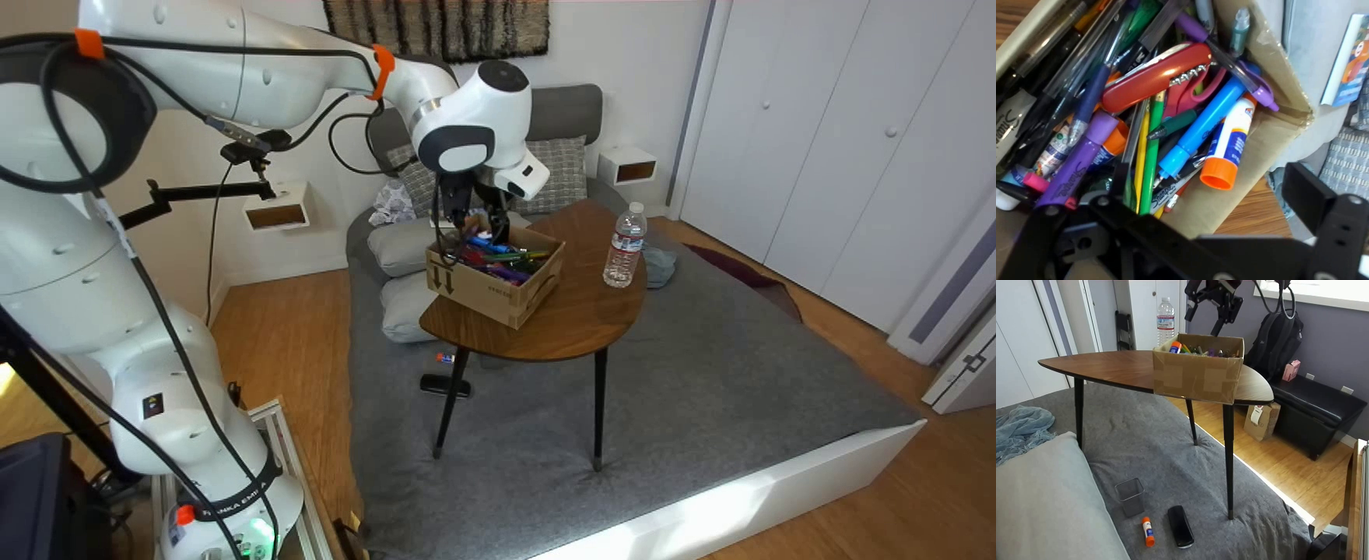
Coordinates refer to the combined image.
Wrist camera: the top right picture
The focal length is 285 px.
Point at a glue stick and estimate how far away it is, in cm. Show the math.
Pixel: (1229, 140)
Opposite edges: (1214, 188), (1239, 99)
Apparent span = sqrt((1239 - 1214)^2 + (188 - 99)^2) = 92 px
True span ≈ 7.9 cm
Depth = focal length * true span / apparent span = 285 * 7.9 / 92 = 24.5 cm
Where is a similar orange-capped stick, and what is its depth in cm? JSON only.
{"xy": [1115, 140], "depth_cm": 21.1}
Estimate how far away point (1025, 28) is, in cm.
12.6
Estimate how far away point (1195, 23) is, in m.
0.20
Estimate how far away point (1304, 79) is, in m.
0.79
